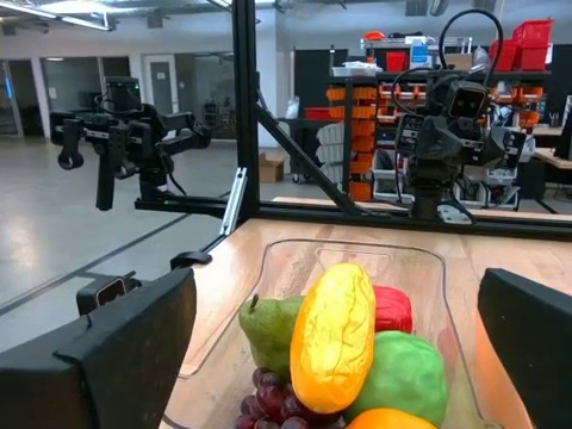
- Looking at this photo, what's the depth of the point at (64, 84)?
- Approx. 542.3 cm.
- The point at (243, 286) or the point at (420, 323): which one is farther away from the camera?
- The point at (243, 286).
- Let me know whether the point at (129, 219) is farther from the camera than 170 cm.
- Yes.
- Which sits closer to the camera, the point at (347, 341) or the point at (362, 171), in this frame?
- The point at (347, 341).
- Compute the depth of the point at (136, 298) in camera coordinates.
- Approx. 8.4 cm.
